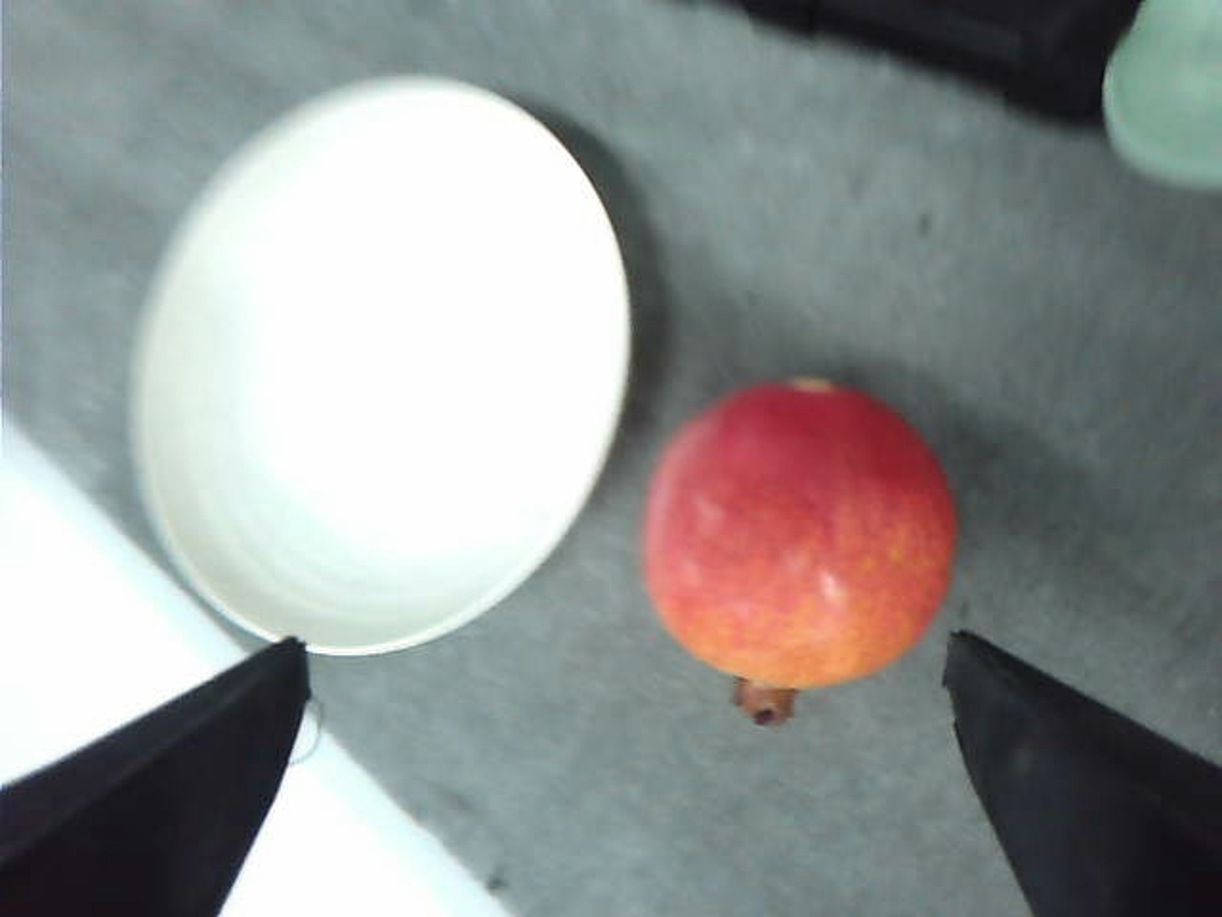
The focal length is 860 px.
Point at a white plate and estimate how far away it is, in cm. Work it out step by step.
Position in the image: (384, 348)
Edge pixels: (314, 650), (448, 83)
Apparent size = √((448 − 314)² + (650 − 83)²) = 583 px
Real size ≈ 20.1 cm
Depth = focal length × real size / apparent size = 860 × 20.1 / 583 = 29.7 cm
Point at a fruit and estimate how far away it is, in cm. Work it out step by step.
Position in the image: (799, 511)
Edge pixels: (659, 611), (937, 459)
Apparent size = √((937 − 659)² + (611 − 459)²) = 317 px
Real size ≈ 7.8 cm
Depth = focal length × real size / apparent size = 860 × 7.8 / 317 = 21.2 cm
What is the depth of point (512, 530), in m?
0.287
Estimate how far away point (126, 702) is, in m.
0.352
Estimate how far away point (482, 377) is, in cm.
30.8
